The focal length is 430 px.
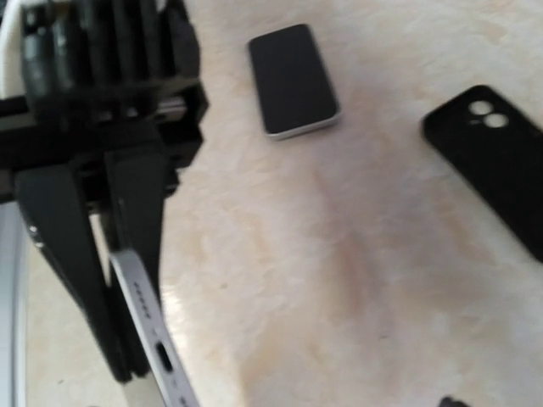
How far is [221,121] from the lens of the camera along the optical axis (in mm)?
411

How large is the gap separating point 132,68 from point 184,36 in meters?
0.011

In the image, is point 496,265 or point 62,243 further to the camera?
point 496,265

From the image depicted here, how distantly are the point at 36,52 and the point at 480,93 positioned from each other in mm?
357

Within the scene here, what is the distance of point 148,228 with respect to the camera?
144mm

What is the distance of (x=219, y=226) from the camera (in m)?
0.353

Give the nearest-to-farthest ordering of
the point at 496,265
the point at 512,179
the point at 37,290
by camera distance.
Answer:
the point at 496,265, the point at 512,179, the point at 37,290

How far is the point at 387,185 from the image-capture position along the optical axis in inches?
12.89

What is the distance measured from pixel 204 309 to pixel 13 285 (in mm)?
213

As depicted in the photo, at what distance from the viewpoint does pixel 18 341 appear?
0.354 m

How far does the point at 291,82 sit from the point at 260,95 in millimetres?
31

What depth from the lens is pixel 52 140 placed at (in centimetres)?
13.2

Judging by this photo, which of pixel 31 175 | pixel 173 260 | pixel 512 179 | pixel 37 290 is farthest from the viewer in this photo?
pixel 37 290

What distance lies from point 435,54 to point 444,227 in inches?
7.07

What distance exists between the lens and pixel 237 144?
0.391 meters

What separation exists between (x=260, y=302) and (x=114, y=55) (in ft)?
0.847

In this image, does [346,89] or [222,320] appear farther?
[346,89]

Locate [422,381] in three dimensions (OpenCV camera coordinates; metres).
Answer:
(0.097, 0.111, 0.252)

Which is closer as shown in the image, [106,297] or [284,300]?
[106,297]

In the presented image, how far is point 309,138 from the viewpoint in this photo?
14.62 inches

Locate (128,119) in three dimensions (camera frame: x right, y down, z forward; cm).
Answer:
(-4.9, -3.0, 14.9)

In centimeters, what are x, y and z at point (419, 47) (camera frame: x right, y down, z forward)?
(14.6, -15.0, 38.9)

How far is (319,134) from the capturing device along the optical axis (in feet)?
1.215
